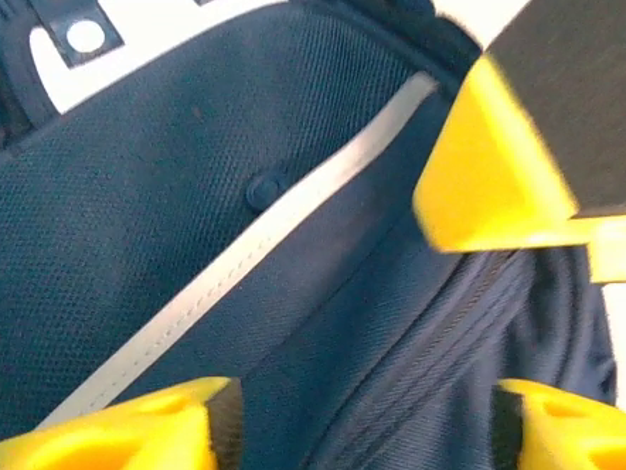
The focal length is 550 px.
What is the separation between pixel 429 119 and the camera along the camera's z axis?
0.690 feet

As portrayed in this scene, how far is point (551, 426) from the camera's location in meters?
0.071

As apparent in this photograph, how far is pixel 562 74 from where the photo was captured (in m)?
0.095

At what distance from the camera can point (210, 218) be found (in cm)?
20.3

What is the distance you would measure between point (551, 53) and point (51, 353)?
172mm

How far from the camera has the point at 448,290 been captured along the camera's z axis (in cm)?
16.6

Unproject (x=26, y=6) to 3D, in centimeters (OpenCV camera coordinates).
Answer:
(-12.5, -10.0, 24.4)

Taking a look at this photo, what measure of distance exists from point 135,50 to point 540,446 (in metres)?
0.226

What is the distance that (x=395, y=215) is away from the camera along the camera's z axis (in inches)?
7.60

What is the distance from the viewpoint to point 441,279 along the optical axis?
0.168 meters

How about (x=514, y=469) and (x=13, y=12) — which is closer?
(x=514, y=469)

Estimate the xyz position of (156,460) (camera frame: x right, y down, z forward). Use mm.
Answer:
(-18, 26, 67)

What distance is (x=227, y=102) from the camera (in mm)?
220

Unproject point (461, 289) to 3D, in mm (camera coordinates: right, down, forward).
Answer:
(45, 17, 166)

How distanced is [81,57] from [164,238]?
94mm

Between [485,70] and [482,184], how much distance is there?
0.074 ft

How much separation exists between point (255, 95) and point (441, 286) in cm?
10.9

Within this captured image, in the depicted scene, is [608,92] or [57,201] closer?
[608,92]

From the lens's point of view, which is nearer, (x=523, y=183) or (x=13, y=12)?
(x=523, y=183)

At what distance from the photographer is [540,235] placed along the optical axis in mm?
102

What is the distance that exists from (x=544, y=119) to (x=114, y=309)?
15.2 cm
